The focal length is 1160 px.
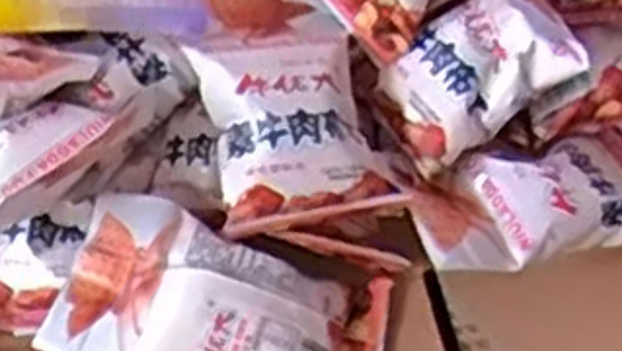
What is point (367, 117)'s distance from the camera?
1.741 ft

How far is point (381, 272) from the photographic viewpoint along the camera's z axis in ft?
1.68

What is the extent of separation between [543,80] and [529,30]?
2.6 cm

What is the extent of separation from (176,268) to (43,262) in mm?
63

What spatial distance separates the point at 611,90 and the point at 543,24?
6.9 centimetres

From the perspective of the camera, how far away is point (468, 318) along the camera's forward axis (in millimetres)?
510

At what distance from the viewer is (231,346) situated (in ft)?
1.53

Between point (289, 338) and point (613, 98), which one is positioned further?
point (613, 98)

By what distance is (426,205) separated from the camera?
483 mm

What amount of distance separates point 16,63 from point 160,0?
0.07 meters

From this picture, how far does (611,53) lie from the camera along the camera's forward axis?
527 mm

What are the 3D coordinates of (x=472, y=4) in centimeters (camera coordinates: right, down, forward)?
(7.1, -7.5, 51.4)

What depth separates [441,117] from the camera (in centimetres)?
50.1

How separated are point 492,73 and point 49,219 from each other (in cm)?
20.4

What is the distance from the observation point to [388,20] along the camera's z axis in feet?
1.67

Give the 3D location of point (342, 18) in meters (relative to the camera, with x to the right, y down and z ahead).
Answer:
(0.014, -0.070, 0.518)

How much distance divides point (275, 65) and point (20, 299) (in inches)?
5.93

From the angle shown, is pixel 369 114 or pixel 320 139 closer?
pixel 320 139

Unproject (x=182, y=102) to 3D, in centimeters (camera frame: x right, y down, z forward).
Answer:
(-5.9, -3.4, 53.3)

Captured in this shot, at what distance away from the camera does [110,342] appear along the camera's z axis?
47.1 centimetres
